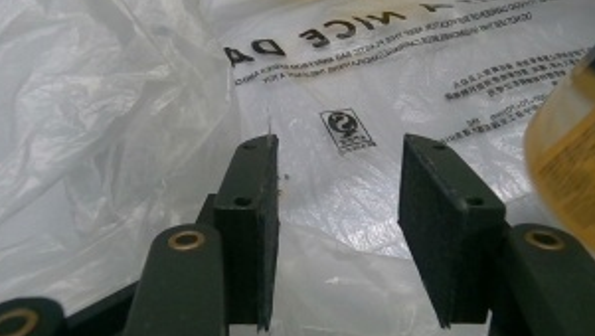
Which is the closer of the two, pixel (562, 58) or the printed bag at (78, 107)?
printed bag at (78, 107)
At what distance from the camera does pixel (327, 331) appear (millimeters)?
125
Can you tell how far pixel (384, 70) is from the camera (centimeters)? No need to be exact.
19
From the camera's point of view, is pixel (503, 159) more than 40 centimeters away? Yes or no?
No
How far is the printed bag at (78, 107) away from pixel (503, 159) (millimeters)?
169
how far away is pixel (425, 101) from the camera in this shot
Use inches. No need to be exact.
7
